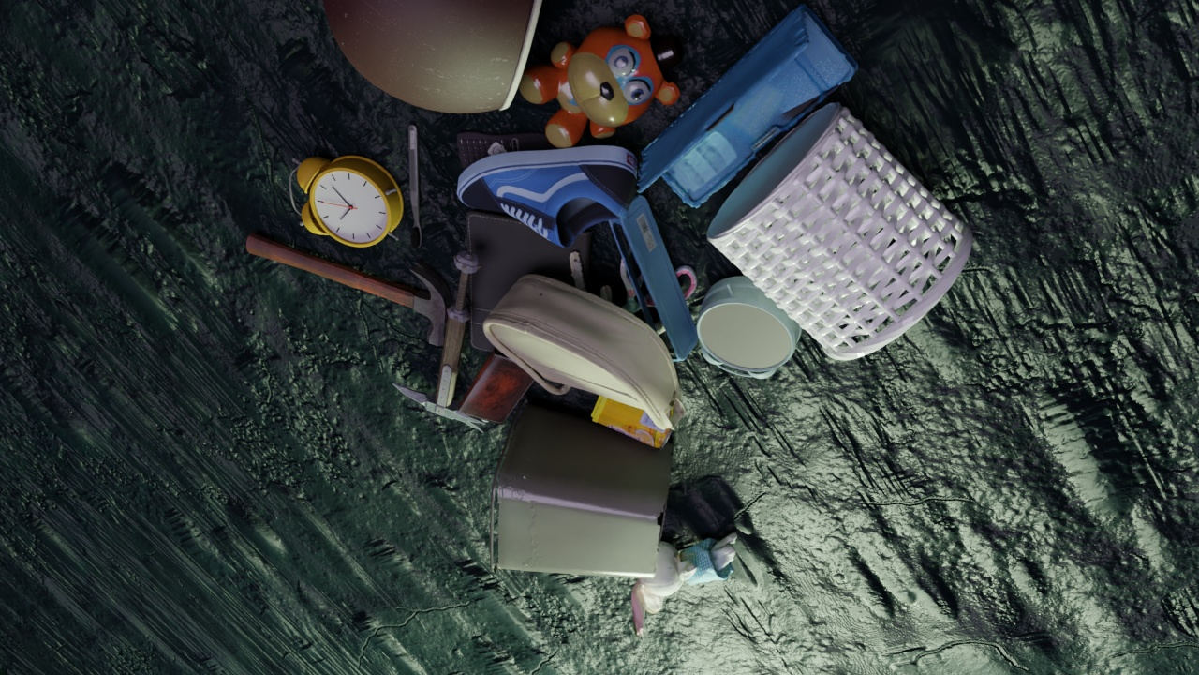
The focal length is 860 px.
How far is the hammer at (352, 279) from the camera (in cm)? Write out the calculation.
Edge pixels: (247, 236), (444, 336)
True size parallel to the image plane: about 30.3 cm
Size in pixels = sqrt((444 - 247)^2 + (336 - 236)^2) = 221 px
Distance from the camera = focal length * true size / size in pixels = 860 * 30.3 / 221 = 117.9 cm
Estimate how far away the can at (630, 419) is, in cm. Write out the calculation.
Edge pixels: (594, 405), (668, 437)
True size parallel to the image plane: about 10.8 cm
Size in pixels = sqrt((668 - 594)^2 + (437 - 405)^2) = 81 px
Distance from the camera = focal length * true size / size in pixels = 860 * 10.8 / 81 = 114.7 cm
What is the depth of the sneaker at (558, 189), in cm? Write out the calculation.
Edge pixels: (455, 193), (637, 179)
True size parallel to the image plane: about 20.7 cm
Size in pixels = sqrt((637 - 455)^2 + (193 - 179)^2) = 183 px
Distance from the camera = focal length * true size / size in pixels = 860 * 20.7 / 183 = 97.3 cm
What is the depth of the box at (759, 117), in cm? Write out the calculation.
Edge pixels: (641, 190), (828, 30)
True size parallel to the image plane: about 25.2 cm
Size in pixels = sqrt((828 - 641)^2 + (190 - 30)^2) = 246 px
Distance from the camera = focal length * true size / size in pixels = 860 * 25.2 / 246 = 88.1 cm
